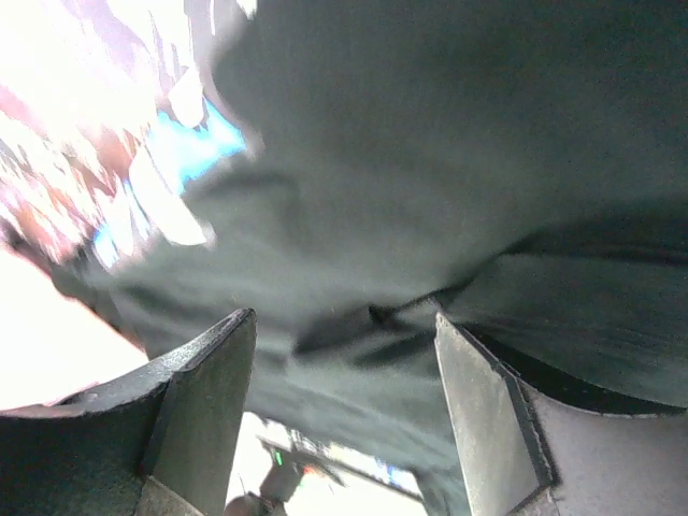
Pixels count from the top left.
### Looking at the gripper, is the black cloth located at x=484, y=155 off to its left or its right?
right

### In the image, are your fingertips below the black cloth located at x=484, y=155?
yes

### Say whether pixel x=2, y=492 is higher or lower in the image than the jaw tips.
lower

